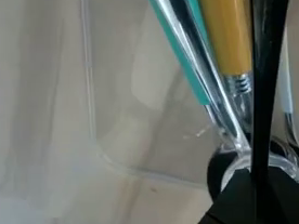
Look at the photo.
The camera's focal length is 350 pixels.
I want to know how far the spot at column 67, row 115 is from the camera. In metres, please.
0.192 m
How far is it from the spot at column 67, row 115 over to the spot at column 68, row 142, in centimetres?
2.0 cm
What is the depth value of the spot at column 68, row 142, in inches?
8.1 in
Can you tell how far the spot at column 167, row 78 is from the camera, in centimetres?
16.1 cm
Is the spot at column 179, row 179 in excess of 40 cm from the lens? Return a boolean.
false
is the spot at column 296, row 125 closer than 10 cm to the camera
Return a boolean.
false
